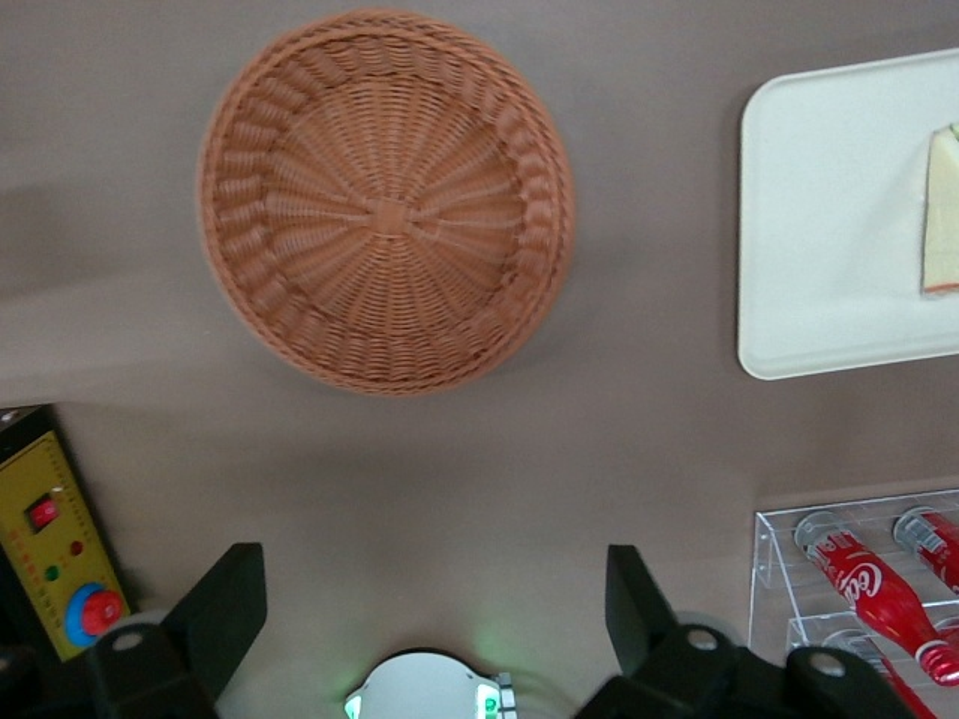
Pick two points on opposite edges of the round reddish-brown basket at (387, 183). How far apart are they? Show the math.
Real span ~ 28.6 cm
Edge pixels: (200, 202), (573, 202)
Span in pixels = 573 - 200 = 373 px
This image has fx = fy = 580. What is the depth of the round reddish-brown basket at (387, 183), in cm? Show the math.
Depth = focal length * real span / span in pixels = 580 * 28.6 / 373 = 44.5 cm
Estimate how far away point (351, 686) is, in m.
0.711
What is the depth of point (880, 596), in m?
0.510
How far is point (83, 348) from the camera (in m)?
0.542
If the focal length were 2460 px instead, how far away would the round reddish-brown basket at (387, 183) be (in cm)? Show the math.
Depth = focal length * real span / span in pixels = 2460 * 28.6 / 373 = 188.6 cm
